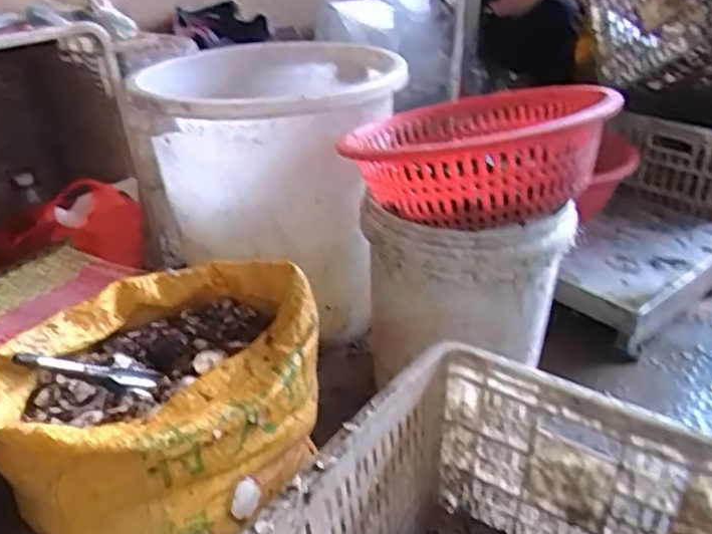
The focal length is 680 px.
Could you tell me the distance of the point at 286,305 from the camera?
2.412 feet

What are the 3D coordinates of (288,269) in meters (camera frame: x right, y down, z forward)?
(-0.075, 0.003, 0.755)

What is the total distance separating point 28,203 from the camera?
1365 millimetres

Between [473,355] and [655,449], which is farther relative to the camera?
[473,355]

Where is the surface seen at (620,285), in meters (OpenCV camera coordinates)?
(0.484, 0.035, 1.243)

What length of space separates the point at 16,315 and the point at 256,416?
0.49 metres

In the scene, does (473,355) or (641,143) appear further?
(641,143)

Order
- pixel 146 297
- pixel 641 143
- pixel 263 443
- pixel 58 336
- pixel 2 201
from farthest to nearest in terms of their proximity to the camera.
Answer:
pixel 641 143, pixel 2 201, pixel 146 297, pixel 58 336, pixel 263 443

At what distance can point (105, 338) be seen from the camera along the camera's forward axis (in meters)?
0.76

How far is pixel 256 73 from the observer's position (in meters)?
1.42

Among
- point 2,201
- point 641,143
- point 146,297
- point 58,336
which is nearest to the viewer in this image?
point 58,336

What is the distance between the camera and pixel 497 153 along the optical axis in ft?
2.67

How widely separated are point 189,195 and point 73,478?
60.2 cm

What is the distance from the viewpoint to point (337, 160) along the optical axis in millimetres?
1050

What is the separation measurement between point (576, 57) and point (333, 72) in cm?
76.8

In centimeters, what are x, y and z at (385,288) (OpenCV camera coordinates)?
(4.4, 3.3, 102.3)

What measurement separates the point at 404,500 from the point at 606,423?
25.3 centimetres

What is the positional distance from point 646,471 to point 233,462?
429 millimetres

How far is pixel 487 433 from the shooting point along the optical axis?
81.5 cm

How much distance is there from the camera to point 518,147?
79.4 centimetres

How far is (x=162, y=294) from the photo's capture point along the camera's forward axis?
2.655 feet

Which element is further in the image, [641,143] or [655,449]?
[641,143]

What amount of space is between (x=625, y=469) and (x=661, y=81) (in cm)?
98.0
